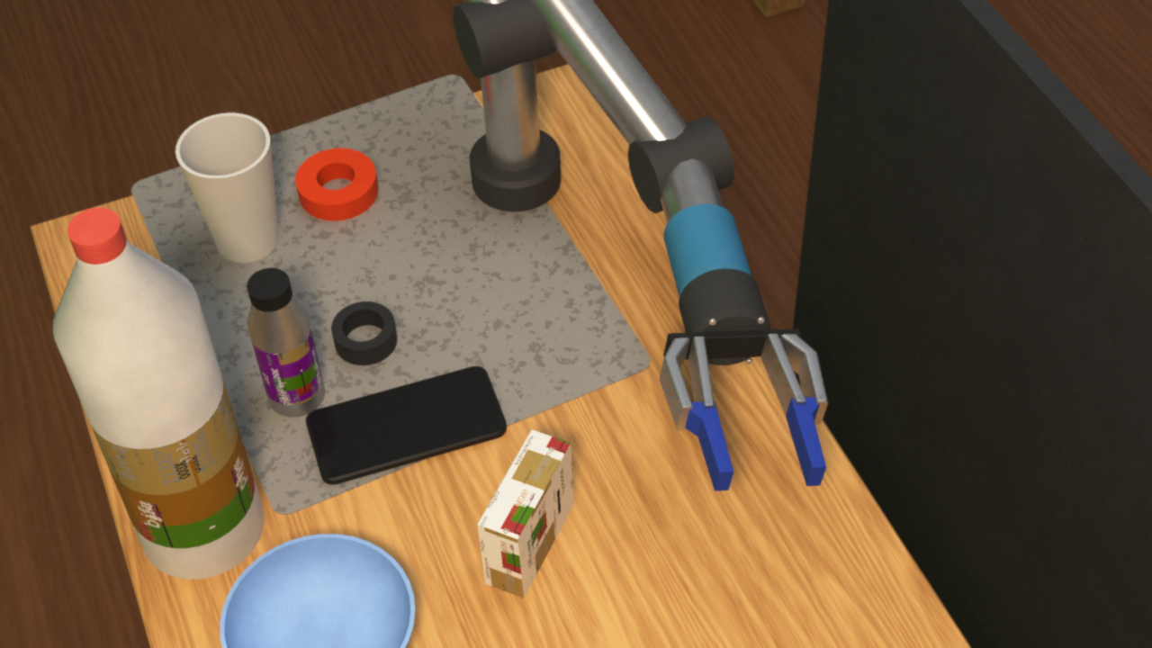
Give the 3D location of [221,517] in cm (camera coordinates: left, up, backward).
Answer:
(23.9, -13.0, -112.3)

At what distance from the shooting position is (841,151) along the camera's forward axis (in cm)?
167.6

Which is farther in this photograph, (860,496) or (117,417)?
(860,496)

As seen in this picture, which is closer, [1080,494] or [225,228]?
[225,228]

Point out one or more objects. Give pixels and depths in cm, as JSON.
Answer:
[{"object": "cup", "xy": [236, 195], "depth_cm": 128.5}]

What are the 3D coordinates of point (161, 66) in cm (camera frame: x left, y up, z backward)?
(67.4, 41.9, -270.9)

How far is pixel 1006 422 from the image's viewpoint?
1.525 meters

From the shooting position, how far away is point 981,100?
138.1 cm

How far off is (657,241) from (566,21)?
0.677 ft

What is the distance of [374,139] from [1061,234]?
22.83 inches

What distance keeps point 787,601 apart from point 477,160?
45.9 centimetres

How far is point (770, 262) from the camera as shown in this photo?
239.3 centimetres

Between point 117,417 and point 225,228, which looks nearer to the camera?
point 117,417

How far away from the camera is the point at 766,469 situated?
120.8cm

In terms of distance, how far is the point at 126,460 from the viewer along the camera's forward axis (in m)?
1.058

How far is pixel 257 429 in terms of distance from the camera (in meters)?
1.244

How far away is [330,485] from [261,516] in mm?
56

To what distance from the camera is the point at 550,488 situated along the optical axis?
112.2cm
